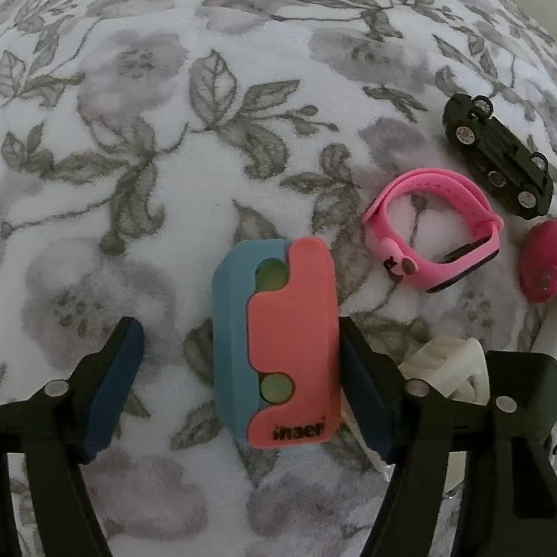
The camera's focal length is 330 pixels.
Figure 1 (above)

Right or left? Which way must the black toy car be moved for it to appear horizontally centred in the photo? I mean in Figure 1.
left

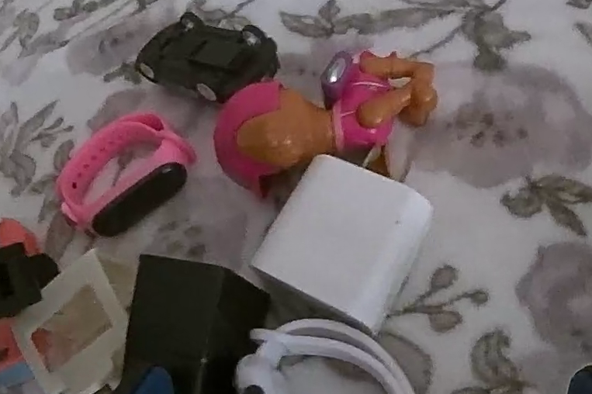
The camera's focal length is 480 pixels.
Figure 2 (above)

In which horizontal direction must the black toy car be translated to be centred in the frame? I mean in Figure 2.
right

